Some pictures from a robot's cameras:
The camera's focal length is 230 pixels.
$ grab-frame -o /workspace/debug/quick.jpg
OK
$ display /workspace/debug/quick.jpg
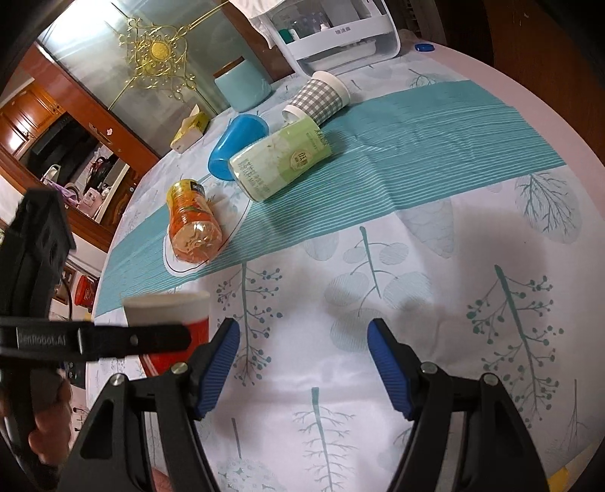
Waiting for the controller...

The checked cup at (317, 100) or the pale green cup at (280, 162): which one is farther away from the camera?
checked cup
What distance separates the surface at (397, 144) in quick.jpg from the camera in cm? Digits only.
22
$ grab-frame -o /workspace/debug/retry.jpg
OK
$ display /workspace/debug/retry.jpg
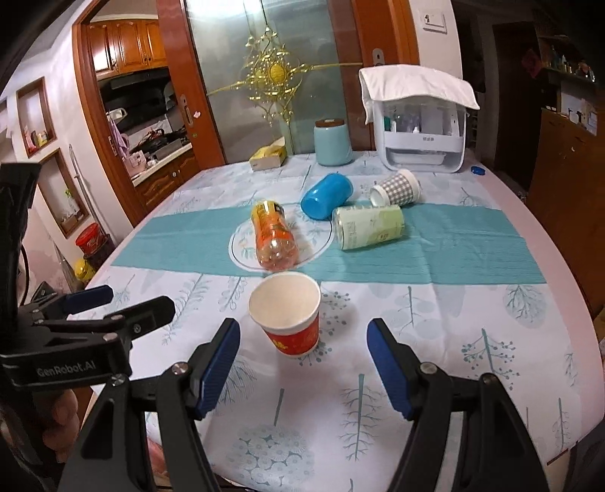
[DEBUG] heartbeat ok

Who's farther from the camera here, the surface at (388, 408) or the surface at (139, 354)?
surface at (139, 354)
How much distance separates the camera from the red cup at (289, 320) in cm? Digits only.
20
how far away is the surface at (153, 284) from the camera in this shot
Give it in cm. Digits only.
39
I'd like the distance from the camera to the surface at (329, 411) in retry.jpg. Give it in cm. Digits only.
20
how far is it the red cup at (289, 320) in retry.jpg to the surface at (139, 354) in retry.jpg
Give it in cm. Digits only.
27
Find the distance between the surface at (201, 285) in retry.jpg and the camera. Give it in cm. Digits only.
36
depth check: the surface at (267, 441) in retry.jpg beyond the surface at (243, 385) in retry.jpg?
no
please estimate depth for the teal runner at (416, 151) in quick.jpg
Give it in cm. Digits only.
21
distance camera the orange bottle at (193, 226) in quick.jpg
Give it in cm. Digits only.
24
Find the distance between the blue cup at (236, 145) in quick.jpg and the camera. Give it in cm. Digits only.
29
